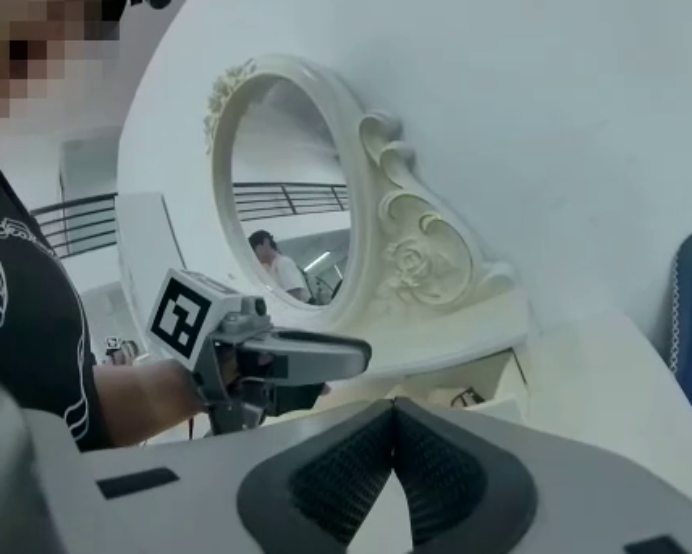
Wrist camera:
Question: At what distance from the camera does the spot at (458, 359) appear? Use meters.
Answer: 0.21

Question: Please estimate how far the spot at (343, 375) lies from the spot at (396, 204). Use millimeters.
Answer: 251

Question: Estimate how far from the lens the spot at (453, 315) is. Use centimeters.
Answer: 33

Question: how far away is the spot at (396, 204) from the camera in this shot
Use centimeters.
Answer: 35

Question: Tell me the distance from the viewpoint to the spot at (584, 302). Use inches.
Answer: 9

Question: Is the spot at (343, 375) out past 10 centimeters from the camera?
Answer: yes

